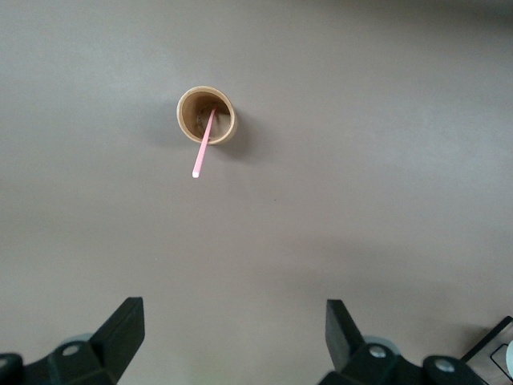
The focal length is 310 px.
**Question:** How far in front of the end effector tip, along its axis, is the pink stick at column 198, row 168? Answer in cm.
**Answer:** 22.4 centimeters or so.

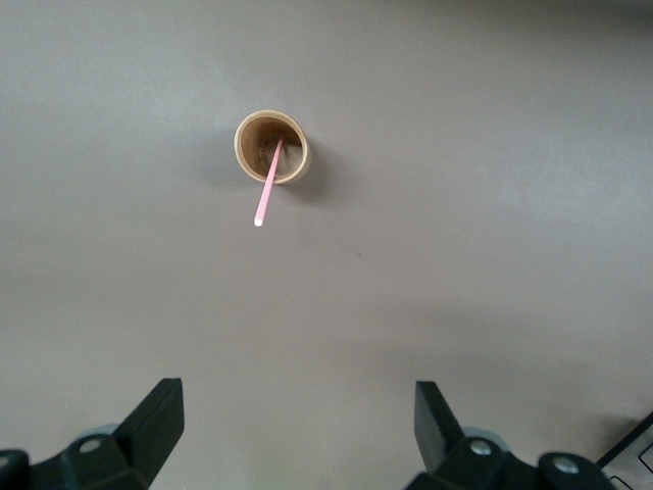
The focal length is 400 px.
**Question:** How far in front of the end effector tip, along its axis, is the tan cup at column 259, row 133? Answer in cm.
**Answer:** 35.2 centimeters or so.

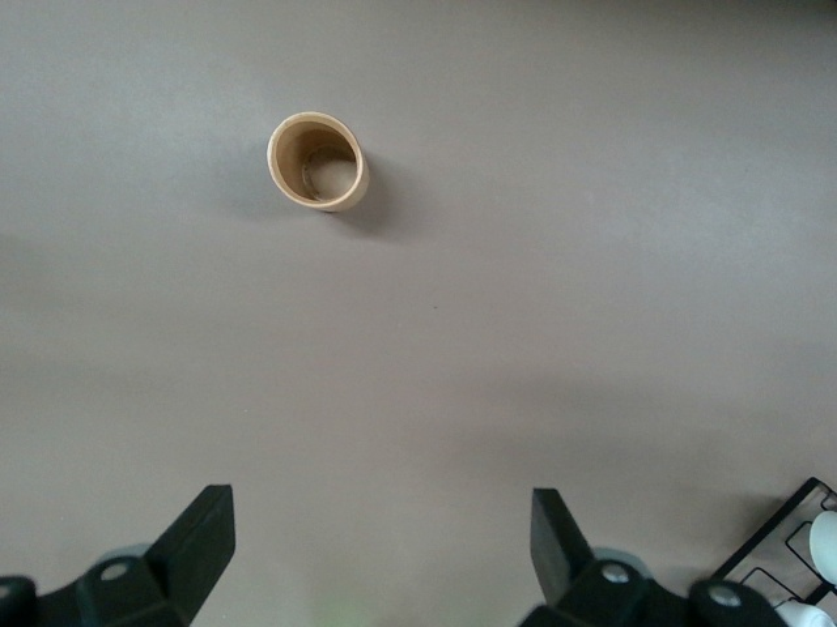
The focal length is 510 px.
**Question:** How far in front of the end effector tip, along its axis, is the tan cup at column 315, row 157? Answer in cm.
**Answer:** 39.4 centimeters or so.

